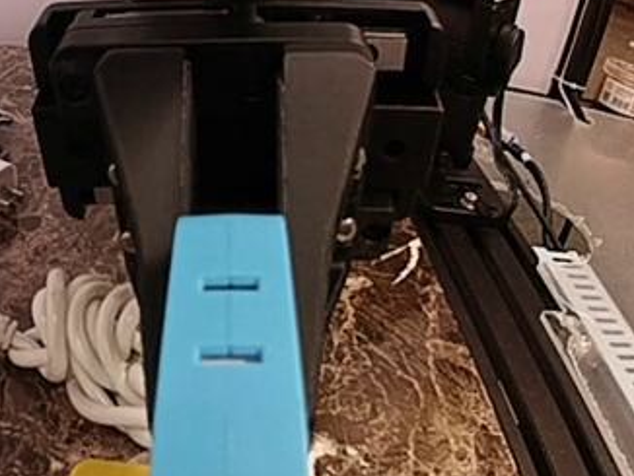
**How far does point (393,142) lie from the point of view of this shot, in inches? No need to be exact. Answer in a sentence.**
It's 7 inches away.

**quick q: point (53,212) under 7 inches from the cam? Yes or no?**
No.

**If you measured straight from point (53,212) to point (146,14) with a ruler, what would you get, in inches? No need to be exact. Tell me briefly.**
roughly 10 inches

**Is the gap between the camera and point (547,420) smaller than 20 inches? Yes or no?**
Yes.

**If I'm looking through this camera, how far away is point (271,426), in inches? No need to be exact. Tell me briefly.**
Roughly 3 inches from the viewpoint.

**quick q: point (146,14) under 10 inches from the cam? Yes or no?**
Yes.

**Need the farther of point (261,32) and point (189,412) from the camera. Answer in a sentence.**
My answer is point (261,32).

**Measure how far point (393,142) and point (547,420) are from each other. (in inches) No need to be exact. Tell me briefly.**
Looks like 8 inches.

